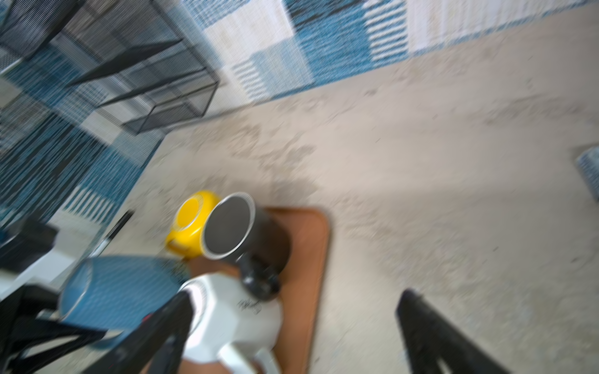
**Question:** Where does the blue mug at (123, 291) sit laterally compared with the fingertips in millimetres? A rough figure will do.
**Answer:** left by 189

